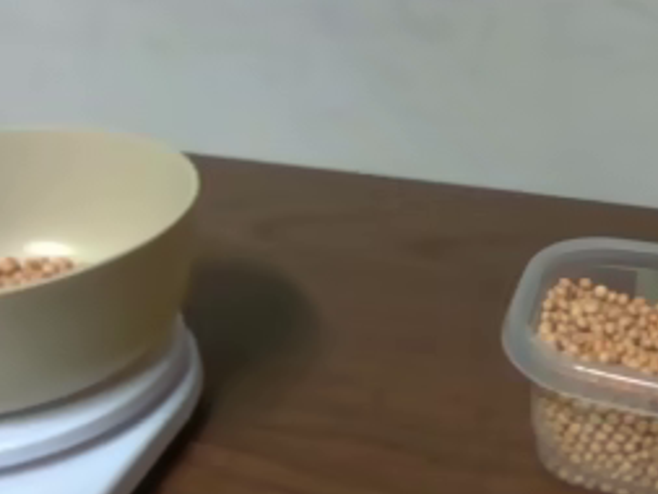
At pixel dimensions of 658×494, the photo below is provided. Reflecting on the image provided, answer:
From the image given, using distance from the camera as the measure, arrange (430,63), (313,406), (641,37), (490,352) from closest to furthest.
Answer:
(313,406)
(490,352)
(641,37)
(430,63)

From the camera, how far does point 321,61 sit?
24.80 inches

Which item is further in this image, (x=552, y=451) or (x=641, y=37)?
(x=641, y=37)

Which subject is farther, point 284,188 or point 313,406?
point 284,188

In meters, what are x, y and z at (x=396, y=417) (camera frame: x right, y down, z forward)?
(0.032, 0.079, 0.390)

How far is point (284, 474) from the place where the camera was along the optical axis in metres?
0.36

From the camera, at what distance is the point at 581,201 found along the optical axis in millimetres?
600

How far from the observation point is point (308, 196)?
2.044 feet

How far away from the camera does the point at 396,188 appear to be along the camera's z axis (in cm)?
62.9

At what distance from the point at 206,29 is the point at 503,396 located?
37.9 cm

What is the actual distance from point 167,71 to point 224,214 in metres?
0.14

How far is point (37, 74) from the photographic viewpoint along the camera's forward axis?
2.349 ft

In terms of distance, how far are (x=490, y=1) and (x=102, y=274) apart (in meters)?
0.36

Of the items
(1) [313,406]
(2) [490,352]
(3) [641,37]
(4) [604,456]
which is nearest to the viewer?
(4) [604,456]

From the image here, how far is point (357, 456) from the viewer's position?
1.213 ft

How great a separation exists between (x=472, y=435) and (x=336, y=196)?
281mm

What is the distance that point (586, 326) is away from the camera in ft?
1.16

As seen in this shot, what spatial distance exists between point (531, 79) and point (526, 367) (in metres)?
0.32

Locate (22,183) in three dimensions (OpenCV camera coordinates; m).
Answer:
(-0.142, -0.029, 0.446)

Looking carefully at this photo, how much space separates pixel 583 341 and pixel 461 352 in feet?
0.35

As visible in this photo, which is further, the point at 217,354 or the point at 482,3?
the point at 482,3

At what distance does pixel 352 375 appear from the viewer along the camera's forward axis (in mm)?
423

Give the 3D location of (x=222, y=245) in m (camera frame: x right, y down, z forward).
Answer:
(-0.063, 0.000, 0.556)
